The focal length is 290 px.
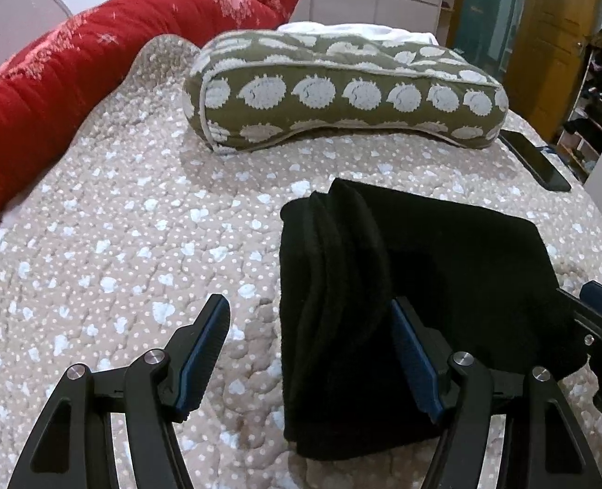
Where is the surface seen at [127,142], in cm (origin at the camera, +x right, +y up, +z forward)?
(-23.7, 13.5, 32.5)

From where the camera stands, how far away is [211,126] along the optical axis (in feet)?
0.890

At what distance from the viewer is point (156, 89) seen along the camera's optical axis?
0.380 m

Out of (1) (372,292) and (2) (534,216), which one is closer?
(1) (372,292)

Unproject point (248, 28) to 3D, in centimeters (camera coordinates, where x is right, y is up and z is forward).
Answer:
(-15.4, 60.8, 64.2)

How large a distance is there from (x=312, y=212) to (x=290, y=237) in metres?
0.018

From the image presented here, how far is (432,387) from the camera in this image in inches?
2.61

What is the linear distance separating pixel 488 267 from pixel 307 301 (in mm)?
118

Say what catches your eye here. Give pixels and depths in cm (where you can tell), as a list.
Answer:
- rolled red quilt [53,79]
- quilted bed cover [133,225]: 22.8 cm
- olive pillow [344,94]: 26.0 cm
- black pants [442,272]: 14.4 cm

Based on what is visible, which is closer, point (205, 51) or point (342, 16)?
point (205, 51)

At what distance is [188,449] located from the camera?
4.76 inches

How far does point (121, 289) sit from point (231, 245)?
0.093m

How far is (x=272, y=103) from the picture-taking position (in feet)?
0.818

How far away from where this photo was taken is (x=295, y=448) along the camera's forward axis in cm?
12.6

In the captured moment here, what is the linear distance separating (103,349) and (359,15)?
2.112 meters

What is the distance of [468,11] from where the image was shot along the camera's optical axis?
1821 mm

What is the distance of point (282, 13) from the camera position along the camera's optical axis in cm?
89.9

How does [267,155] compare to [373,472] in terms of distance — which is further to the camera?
[267,155]
